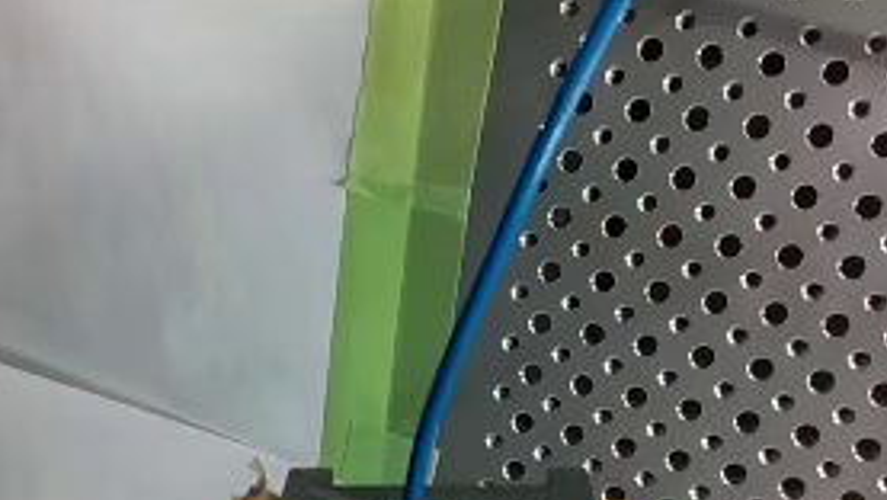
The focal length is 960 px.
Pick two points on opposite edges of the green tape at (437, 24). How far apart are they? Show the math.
Actual size ≈ 4.7 cm
Edge pixels: (348, 221), (462, 239)
Size in the image = √((462 − 348)² + (239 − 221)²) = 115 px
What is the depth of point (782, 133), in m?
0.323
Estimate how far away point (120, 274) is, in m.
0.429
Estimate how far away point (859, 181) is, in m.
0.319
